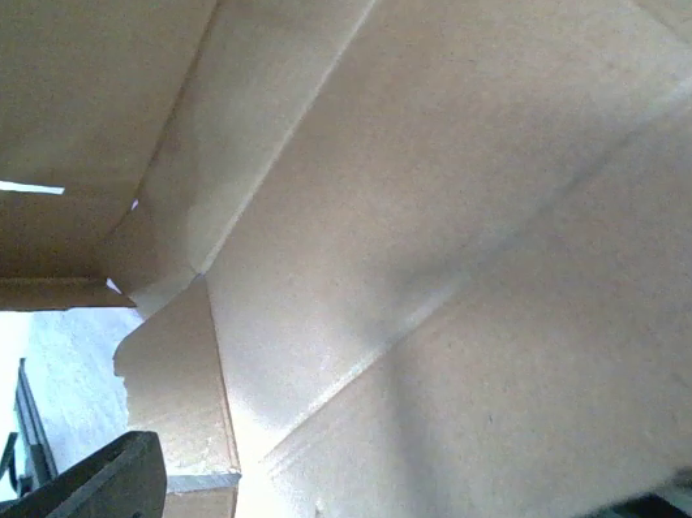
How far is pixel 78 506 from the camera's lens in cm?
6.4

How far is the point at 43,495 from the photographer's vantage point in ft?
0.210

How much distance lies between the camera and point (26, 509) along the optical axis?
61 millimetres

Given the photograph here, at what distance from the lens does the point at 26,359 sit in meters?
0.606

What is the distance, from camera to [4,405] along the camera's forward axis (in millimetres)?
652

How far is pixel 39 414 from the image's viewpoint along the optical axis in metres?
0.512

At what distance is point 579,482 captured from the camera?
74 millimetres

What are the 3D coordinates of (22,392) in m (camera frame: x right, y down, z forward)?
(-0.400, 0.165, 0.609)

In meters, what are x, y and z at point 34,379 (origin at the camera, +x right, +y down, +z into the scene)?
(-0.349, 0.135, 0.551)

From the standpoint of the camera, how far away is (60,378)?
44.2cm

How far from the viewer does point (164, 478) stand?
0.098m
